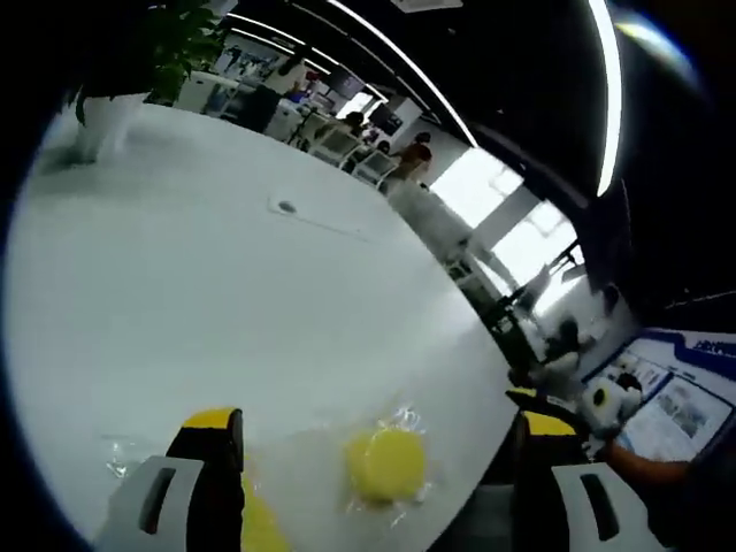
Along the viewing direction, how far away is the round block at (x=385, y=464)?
Depth: 18 cm.

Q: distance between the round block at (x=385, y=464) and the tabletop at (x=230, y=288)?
I get 24 cm.

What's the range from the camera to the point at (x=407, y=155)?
That's 310 cm.

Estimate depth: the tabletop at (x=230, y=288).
Roughly 24 cm from the viewpoint.

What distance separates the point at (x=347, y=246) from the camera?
The point at (x=347, y=246) sits about 50 cm away.

